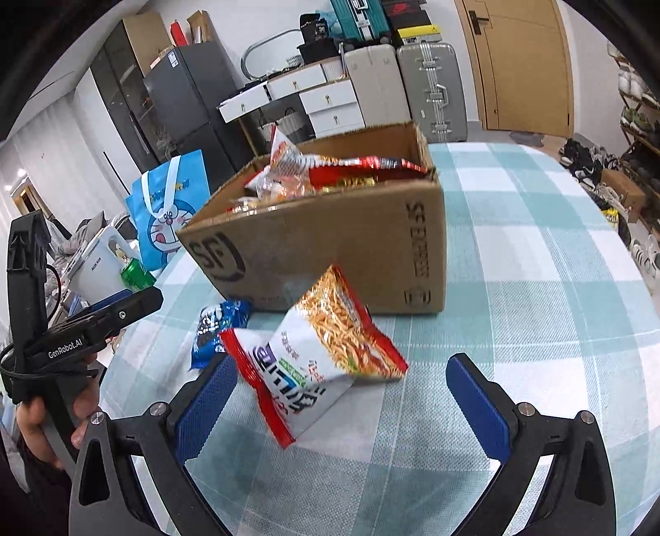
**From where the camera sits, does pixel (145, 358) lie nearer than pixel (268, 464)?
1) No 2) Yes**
1

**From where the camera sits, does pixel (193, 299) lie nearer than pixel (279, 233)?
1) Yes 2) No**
2

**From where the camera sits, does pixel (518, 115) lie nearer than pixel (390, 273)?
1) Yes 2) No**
2

